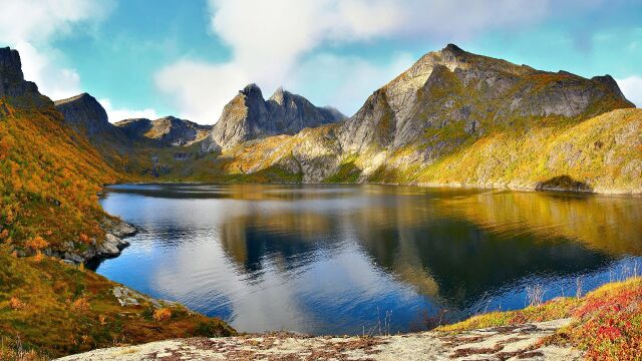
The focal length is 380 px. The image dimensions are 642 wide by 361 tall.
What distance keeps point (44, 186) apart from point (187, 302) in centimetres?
3784

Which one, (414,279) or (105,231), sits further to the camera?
(105,231)

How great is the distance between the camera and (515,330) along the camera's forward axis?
17.1 m

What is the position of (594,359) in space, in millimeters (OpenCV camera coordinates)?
(8008, 5246, 11062)

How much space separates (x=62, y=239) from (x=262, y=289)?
32540 millimetres

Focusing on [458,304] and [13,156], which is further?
[13,156]

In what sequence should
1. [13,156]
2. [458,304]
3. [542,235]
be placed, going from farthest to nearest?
[542,235] → [13,156] → [458,304]

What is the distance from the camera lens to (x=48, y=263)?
37219mm

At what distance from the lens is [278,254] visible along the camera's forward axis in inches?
2709

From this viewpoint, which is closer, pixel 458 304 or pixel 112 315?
pixel 112 315

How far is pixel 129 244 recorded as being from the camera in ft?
258

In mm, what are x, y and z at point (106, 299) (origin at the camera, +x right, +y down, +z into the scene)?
(-20488, 11372, 36125)

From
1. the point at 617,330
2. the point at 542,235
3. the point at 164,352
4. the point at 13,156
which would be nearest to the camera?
the point at 617,330

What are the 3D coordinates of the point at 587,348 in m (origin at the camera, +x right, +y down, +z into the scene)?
(8.55, 5.39, 12.12)

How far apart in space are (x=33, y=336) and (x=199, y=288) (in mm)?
27994

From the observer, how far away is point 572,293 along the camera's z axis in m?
44.7

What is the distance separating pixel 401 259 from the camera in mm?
63469

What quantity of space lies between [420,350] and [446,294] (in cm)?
3312

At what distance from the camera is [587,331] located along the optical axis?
506 inches

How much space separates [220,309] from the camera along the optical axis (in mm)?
43688

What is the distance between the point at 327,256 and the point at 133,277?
3121cm

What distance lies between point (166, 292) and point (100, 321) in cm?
2191

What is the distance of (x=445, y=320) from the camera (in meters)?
39.5
